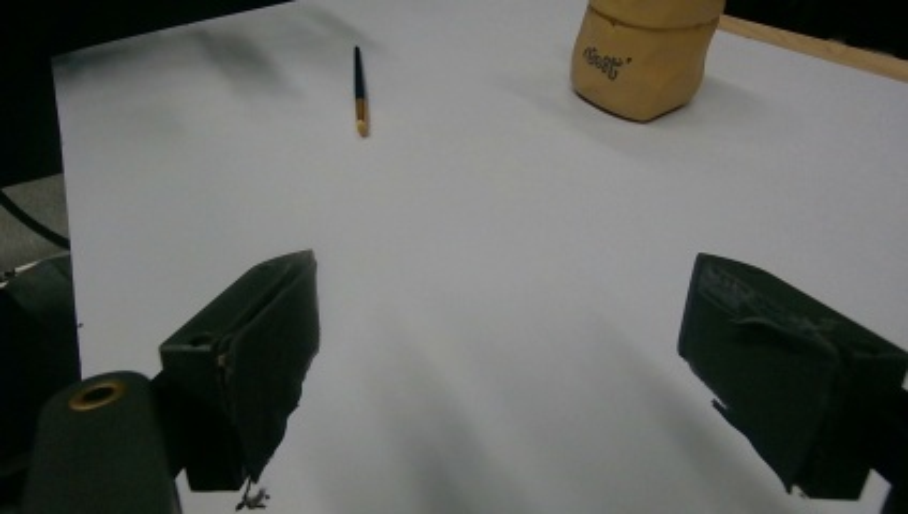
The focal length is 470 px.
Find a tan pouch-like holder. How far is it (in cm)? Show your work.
Location: (639, 65)
Endpoints: (572, 62), (703, 64)
Apparent size = √((703 − 572)² + (64 − 62)²) = 131 px
Actual size ≈ 8.0 cm
Depth = focal length × actual size ÷ apparent size = 470 × 8.0 ÷ 131 = 28.7 cm
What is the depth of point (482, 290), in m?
0.209
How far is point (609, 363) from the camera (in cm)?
17.8
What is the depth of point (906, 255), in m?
0.206
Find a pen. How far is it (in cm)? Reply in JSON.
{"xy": [358, 56], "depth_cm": 39.5}
